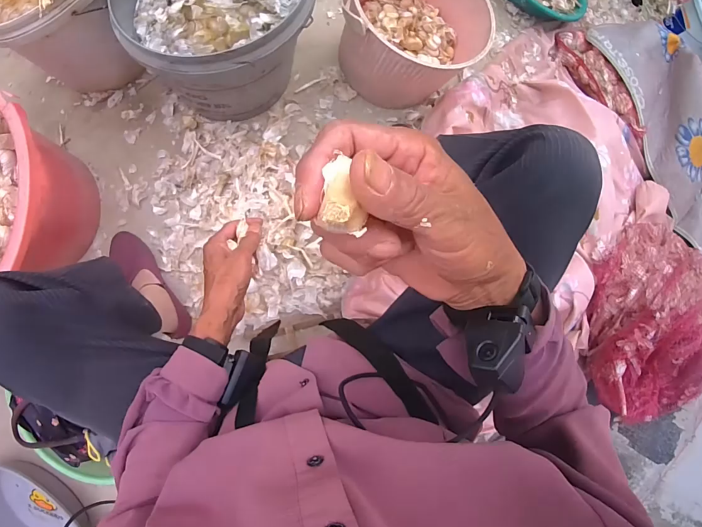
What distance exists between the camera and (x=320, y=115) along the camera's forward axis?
0.725 m

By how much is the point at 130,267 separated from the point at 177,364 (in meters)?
0.383

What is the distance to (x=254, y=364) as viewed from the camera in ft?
1.369

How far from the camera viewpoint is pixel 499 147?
13.85 inches

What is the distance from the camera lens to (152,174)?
0.663 meters

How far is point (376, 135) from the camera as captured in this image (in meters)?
0.168

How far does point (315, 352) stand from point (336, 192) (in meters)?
0.283

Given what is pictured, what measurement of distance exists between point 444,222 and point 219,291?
29.5cm

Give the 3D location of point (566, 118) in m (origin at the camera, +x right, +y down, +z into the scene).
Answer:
(0.474, -0.280, 0.690)

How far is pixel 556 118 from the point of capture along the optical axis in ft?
2.330

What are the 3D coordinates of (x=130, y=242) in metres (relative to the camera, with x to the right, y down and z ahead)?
(-0.417, -0.035, 0.653)

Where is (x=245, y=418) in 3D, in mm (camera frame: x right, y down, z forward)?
(-101, 163, 370)

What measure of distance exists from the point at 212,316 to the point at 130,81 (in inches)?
23.07

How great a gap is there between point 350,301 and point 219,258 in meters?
0.342

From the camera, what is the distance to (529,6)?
755 mm

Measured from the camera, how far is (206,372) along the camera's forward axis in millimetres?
351

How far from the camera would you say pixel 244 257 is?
41.2 centimetres

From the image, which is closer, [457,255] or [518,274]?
[457,255]

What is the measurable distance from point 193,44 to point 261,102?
0.209 meters
